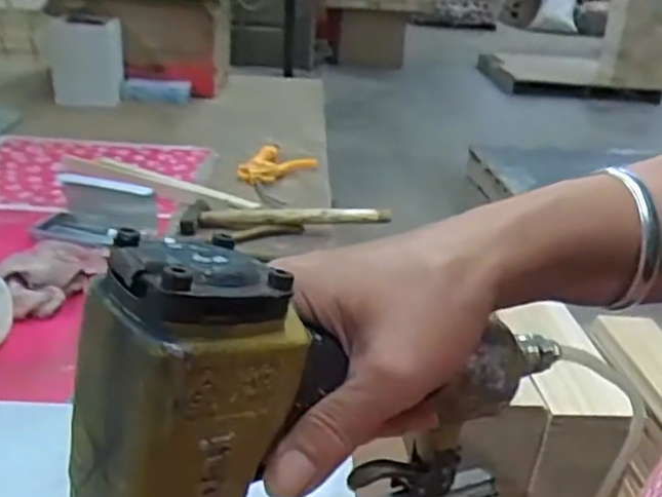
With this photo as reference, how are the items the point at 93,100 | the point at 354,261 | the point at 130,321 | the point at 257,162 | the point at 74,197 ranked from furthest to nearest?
the point at 93,100 → the point at 257,162 → the point at 74,197 → the point at 354,261 → the point at 130,321

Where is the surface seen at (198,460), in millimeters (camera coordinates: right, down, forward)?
(-40, 64, 212)

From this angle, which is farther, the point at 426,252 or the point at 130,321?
the point at 426,252

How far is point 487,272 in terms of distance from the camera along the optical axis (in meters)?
0.264

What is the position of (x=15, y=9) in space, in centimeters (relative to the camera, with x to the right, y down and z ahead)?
(-97.6, -73.9, 217.7)

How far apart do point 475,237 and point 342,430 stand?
9.0 centimetres

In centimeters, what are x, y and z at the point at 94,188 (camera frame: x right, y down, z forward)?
(-27.1, -6.9, 80.8)

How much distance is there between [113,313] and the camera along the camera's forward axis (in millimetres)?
209

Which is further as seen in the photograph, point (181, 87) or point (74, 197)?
point (181, 87)

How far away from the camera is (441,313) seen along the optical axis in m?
0.253

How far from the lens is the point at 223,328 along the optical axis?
20.6 cm

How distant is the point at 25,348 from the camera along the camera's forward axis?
59.4 cm

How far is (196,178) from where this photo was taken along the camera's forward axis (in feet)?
3.257

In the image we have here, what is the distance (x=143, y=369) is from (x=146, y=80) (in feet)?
4.150

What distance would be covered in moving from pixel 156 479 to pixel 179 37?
128.0cm

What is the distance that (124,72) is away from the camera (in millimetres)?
1344

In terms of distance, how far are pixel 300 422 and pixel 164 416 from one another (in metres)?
0.063

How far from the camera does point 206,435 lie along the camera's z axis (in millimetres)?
210

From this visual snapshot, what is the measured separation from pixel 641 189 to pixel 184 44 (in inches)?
47.83

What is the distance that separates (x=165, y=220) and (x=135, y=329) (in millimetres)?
698

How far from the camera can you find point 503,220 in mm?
277

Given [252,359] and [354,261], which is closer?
[252,359]

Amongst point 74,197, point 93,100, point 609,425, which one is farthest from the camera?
point 93,100
